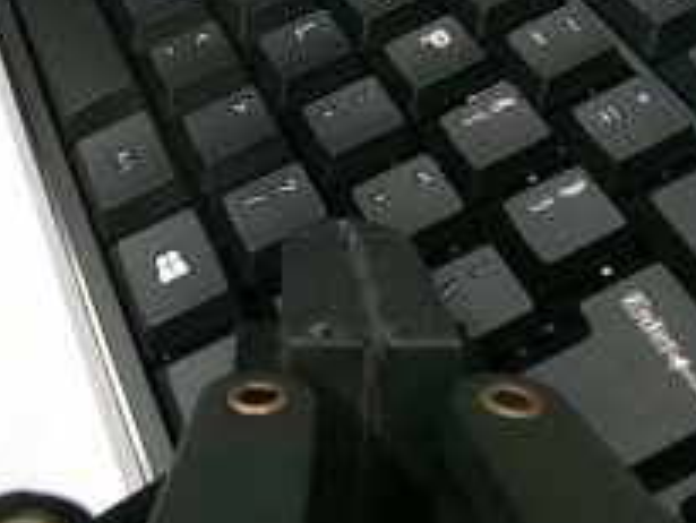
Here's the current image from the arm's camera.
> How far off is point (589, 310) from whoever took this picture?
about 4.3in
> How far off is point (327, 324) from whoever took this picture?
about 3.0in
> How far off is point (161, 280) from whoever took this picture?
about 4.6in
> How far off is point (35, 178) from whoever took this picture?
about 5.8in
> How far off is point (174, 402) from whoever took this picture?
about 3.9in
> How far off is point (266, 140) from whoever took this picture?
about 5.0in
